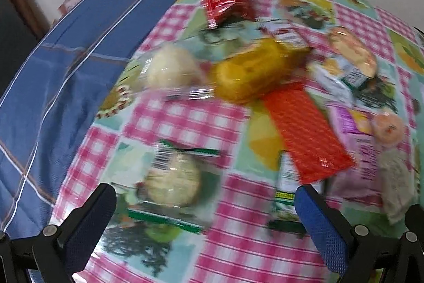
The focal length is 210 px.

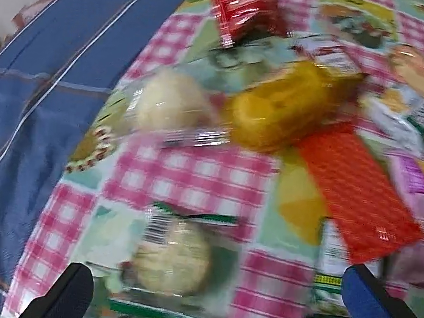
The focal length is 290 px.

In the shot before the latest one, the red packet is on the right.
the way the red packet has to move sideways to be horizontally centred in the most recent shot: left.
